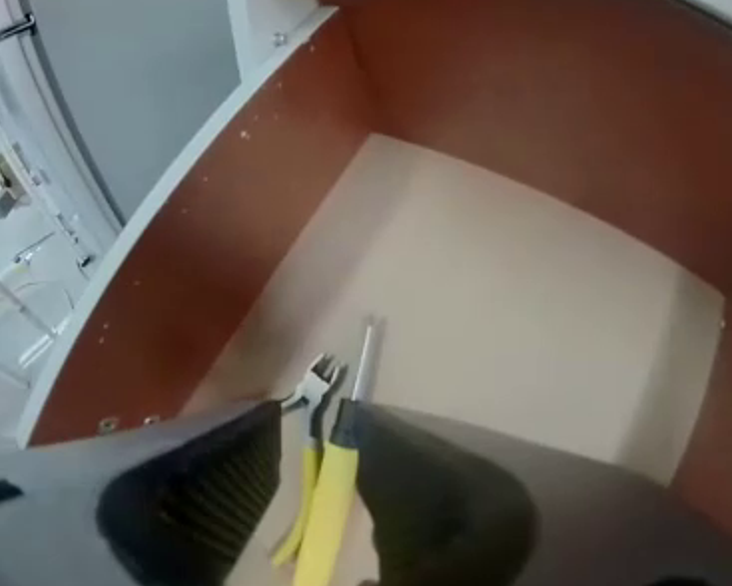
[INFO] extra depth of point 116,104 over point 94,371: 20.3 cm
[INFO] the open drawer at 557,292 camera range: 16.4 cm
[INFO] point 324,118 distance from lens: 16.2 cm
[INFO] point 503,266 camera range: 17.3 cm
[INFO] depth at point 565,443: 14.5 cm
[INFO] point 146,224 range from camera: 10.1 cm
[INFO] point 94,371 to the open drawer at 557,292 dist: 24.5 cm
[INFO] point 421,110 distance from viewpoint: 17.2 cm
